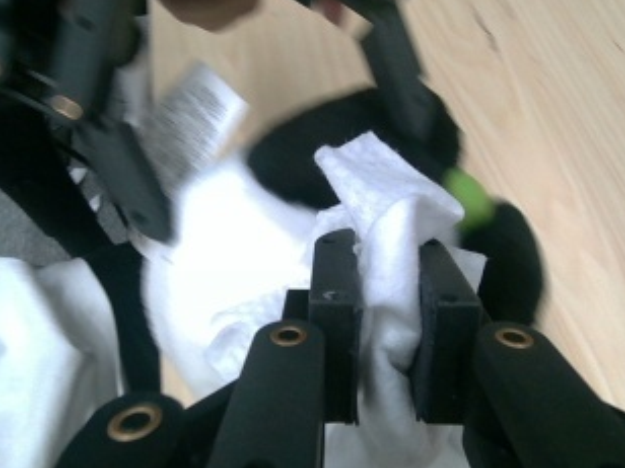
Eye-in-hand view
The depth of the wipe at x=378, y=207 is 8.8 cm.
Along the optical axis, the point at x=13, y=254 lies beyond the point at x=82, y=128 by 97.2 cm.
Measured from the camera, the point at x=53, y=94 is 12.4 cm away.
The distance between the camera and the point at x=258, y=304 comes out to 10.4 cm.
